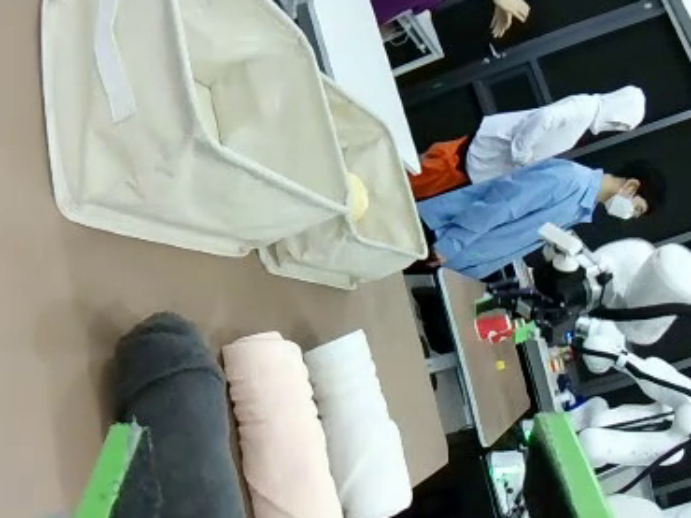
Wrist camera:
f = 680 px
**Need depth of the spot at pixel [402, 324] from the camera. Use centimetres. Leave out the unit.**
117.7

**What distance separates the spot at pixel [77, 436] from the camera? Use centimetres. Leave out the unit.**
42.2

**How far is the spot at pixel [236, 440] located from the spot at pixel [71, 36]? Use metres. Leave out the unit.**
0.379

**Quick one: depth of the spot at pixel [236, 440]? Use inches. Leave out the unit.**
23.6

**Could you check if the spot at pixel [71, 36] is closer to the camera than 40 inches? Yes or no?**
Yes

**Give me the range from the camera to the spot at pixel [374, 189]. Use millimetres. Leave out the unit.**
1014

